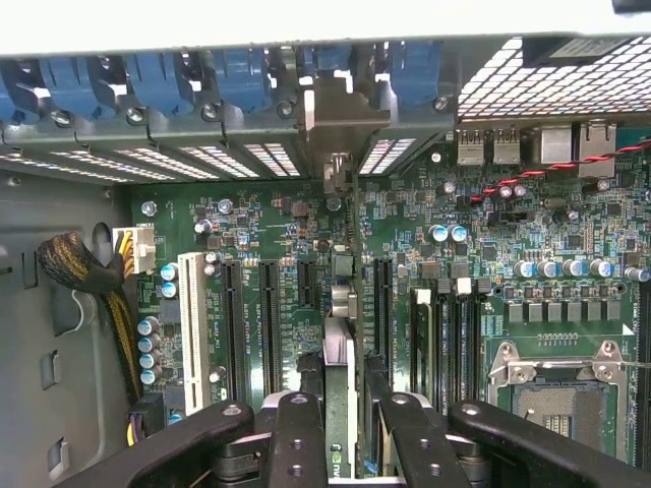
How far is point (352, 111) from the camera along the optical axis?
0.348ft

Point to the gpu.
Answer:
(340,337)

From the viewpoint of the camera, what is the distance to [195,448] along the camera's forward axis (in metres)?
0.087

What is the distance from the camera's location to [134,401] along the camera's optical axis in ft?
0.719

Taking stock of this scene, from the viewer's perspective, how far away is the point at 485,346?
0.715 feet

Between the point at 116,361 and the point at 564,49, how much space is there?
9.03 inches

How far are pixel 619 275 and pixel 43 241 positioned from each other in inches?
11.04

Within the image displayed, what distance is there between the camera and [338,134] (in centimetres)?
11.6

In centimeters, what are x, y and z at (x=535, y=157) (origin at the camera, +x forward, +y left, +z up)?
(19.0, -10.1, 4.4)

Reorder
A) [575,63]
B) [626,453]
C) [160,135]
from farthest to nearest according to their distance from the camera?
[626,453] > [160,135] > [575,63]

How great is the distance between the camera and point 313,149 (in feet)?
0.443

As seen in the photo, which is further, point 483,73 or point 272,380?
point 272,380

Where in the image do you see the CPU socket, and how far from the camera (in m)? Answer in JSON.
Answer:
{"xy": [555, 391], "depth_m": 0.217}

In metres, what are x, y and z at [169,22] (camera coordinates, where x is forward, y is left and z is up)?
(0.065, 0.025, 0.037)

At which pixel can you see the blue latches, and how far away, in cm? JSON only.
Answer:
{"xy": [238, 81], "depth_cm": 9.3}

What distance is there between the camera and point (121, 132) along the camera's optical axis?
107 millimetres

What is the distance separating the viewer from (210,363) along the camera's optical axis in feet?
0.718

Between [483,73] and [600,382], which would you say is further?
[600,382]

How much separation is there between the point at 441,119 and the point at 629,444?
0.229 m

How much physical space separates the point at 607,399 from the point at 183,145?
0.249 metres
